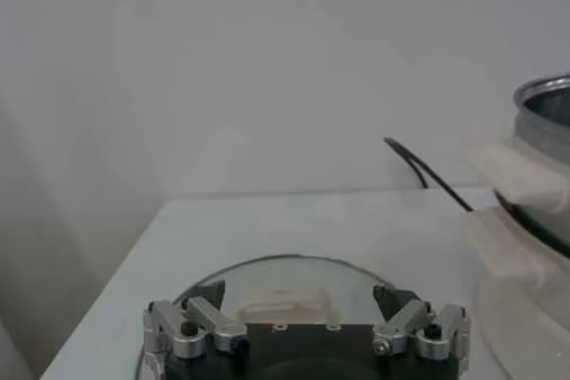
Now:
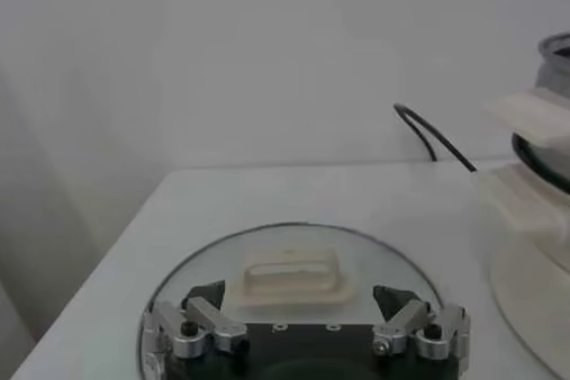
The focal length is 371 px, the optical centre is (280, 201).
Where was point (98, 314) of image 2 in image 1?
[96, 354]
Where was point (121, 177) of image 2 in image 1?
[119, 208]
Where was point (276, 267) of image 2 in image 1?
[268, 309]
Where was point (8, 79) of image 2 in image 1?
[8, 116]
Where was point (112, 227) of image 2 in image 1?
[111, 257]
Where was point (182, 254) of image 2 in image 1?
[179, 290]
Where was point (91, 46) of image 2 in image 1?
[89, 84]
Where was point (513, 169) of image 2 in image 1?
[493, 212]
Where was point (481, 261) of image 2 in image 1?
[471, 293]
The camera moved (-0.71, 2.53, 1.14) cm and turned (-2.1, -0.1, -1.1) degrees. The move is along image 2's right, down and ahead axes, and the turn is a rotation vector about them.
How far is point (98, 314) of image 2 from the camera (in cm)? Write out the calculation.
Same point in image 1: (96, 354)
Lens distortion: small
Without the rotation = (96, 354) rotated by (2.1, 0.1, 1.1) degrees = (97, 335)
Parallax in y = 335 - 314 = 21 px
Pixels from centre = 335 - 201 = 134 px
Depth = (focal length * move down - pixels from centre * move ahead) / parallax = (371 * 2.53 - 134 * 1.14) / 21 = (938.63 - 152.76) / 21 = 785.87 / 21 = 37.4 cm
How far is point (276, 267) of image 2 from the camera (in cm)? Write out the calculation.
Same point in image 1: (268, 309)
Lens distortion: small
Without the rotation = (268, 309) rotated by (2.1, 0.1, 1.1) degrees = (267, 294)
Parallax in y = 294 - 267 = 27 px
Pixels from centre = 294 - 201 = 93 px
Depth = (focal length * move down - pixels from centre * move ahead) / parallax = (371 * 2.53 - 93 * 1.14) / 27 = (938.63 - 106.02) / 27 = 832.61 / 27 = 30.8 cm
